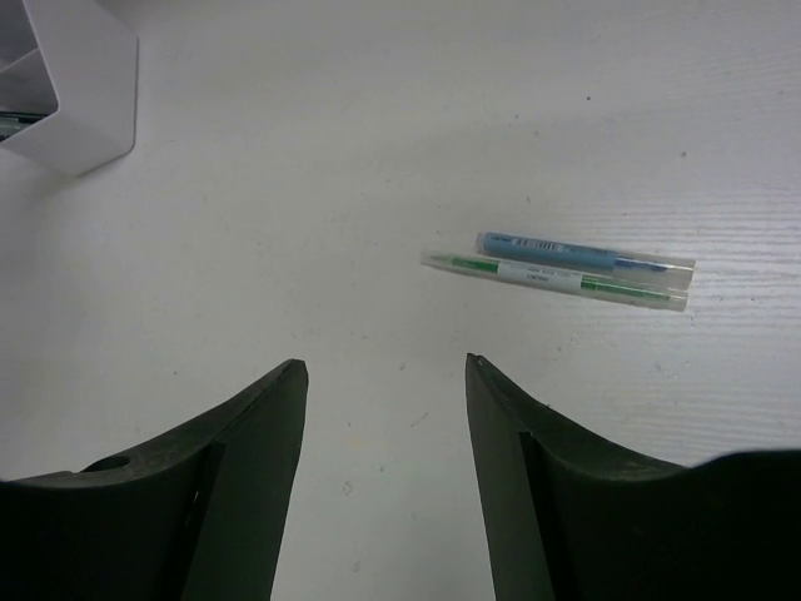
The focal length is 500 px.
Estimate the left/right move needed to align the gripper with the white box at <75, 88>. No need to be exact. About 27 centimetres left, I think.
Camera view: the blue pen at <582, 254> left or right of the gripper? From what I can see, right.
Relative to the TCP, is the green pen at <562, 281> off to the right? yep
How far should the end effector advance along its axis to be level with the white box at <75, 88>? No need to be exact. Approx. 33 centimetres.
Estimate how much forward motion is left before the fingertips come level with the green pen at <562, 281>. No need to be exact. About 11 centimetres, forward only.
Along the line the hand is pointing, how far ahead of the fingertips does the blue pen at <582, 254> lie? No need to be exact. I'd say 12 centimetres.
